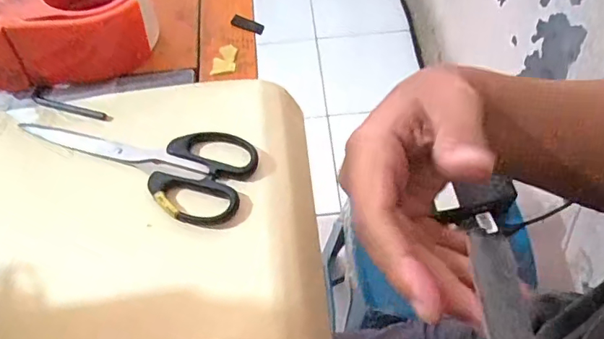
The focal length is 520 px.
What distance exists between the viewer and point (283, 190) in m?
0.386

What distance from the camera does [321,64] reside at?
68.02 inches

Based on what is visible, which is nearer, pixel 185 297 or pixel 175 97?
pixel 185 297

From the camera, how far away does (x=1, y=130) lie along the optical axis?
0.417 m

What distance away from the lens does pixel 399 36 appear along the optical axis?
1613 millimetres

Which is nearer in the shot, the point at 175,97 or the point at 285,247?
the point at 285,247

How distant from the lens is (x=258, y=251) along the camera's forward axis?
1.175 ft

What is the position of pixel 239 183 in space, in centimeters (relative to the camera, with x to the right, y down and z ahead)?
(-4.6, 1.0, 37.9)

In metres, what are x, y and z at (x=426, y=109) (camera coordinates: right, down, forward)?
(0.065, -0.031, 0.272)

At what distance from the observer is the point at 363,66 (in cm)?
171.1

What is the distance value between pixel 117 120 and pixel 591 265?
0.690 metres

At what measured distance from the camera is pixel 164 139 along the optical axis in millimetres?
401

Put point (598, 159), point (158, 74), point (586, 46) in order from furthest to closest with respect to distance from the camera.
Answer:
point (586, 46) → point (158, 74) → point (598, 159)

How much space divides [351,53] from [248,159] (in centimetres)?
137.1

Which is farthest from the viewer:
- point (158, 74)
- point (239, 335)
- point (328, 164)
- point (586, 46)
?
point (328, 164)

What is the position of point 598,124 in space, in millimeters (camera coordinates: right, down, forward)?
(219, -33, 383)

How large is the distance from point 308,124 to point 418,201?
3.923 ft

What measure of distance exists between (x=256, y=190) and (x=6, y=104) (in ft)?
0.770

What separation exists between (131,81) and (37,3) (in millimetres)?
93

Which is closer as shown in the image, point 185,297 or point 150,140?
point 185,297

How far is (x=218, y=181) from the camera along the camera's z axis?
377 mm

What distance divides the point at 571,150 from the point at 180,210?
294 mm

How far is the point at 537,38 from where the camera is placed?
82.2cm
